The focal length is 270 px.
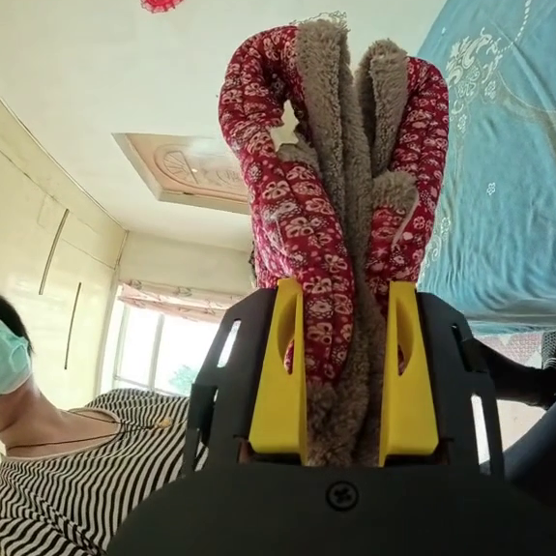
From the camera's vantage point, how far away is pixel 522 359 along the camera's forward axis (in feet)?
2.107

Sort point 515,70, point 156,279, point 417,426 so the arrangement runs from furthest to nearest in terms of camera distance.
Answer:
point 156,279, point 515,70, point 417,426

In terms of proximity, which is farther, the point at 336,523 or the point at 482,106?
the point at 482,106

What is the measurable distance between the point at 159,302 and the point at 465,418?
358.0cm

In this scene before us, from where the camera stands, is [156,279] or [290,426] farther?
[156,279]

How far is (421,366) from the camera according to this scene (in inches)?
2.71

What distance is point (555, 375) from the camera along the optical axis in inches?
17.76

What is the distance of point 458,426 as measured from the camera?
52 mm

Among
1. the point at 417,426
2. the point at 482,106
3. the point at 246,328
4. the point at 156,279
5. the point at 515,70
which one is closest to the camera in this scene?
the point at 417,426

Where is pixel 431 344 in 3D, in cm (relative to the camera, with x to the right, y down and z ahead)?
(4.7, 2.1, 7.4)

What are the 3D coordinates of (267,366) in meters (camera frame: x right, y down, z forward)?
(-0.004, 0.026, 0.079)

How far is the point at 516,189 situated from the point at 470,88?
0.315m

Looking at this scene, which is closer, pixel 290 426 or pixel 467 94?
pixel 290 426

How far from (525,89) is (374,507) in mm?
512

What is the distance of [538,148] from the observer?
0.218 m

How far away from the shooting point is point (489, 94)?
32.7cm

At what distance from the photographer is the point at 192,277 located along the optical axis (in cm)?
322.0

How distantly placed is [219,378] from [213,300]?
10.150ft

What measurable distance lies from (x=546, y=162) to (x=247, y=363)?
1.280 feet

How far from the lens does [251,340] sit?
0.087 m

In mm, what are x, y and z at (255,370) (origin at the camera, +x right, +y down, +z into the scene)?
(-7, 27, 78)

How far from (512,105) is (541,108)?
77mm

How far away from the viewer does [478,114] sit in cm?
36.8
